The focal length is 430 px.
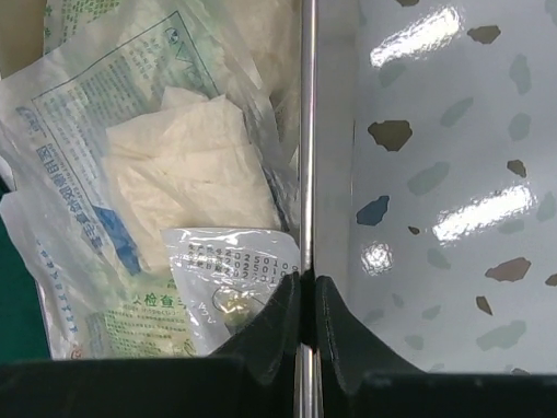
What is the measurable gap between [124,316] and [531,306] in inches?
7.59

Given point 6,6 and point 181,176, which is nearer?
point 181,176

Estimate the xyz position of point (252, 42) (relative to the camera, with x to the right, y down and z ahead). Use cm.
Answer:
(-0.9, -5.8, 15.4)

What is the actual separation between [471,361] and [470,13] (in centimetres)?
17.0

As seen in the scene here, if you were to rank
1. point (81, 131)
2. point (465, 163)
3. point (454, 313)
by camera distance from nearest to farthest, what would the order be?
point (81, 131)
point (465, 163)
point (454, 313)

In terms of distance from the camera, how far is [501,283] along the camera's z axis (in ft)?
0.67

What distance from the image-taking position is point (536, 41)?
173mm

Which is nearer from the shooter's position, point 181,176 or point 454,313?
point 181,176

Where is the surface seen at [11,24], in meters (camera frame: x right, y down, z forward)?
(-0.111, -0.077, 0.192)

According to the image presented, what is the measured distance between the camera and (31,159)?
180 mm

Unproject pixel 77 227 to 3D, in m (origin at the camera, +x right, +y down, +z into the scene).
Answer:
(-0.082, 0.008, 0.182)

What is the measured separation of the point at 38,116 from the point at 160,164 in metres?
0.06

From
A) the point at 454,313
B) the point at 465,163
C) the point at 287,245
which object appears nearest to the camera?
the point at 287,245

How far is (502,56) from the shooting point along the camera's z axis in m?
0.18

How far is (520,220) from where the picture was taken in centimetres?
19.3

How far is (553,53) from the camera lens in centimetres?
17.3

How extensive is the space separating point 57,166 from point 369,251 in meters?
0.14

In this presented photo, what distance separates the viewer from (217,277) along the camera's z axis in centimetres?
16.1

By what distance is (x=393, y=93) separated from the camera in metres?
0.19

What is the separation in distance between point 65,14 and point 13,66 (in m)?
0.03

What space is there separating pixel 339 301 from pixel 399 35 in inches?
5.04

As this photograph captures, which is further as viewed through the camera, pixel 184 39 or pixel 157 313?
pixel 157 313

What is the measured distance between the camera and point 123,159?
0.17 m
